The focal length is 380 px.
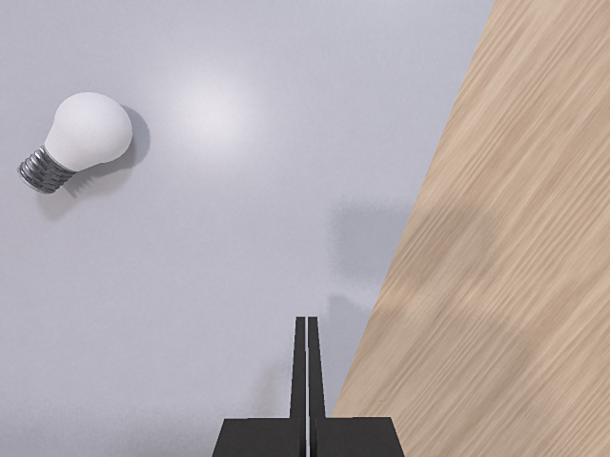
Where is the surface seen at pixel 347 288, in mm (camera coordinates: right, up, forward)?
(21, -30, 191)

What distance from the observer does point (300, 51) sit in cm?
17.4

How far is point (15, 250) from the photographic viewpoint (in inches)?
7.31

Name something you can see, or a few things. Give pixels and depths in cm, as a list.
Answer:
- bulb (77,141): 15.1 cm

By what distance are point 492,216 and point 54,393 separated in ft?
0.788

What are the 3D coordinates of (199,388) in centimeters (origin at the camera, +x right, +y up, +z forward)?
(-5.5, -8.4, 19.7)

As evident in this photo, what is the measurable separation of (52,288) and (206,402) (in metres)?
0.096

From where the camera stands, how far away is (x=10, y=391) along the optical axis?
196mm

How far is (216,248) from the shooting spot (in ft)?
0.613

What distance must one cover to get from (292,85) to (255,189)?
0.052 m

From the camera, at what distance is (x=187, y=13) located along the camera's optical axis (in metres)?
0.171

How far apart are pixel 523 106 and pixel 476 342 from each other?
4.68 inches

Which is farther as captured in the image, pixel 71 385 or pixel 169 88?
pixel 71 385

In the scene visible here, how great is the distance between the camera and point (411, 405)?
201mm

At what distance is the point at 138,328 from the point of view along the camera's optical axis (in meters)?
0.192

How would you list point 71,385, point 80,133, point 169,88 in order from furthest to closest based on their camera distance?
1. point 71,385
2. point 169,88
3. point 80,133

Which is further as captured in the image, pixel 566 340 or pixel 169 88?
pixel 566 340

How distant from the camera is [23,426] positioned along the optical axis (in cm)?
19.9
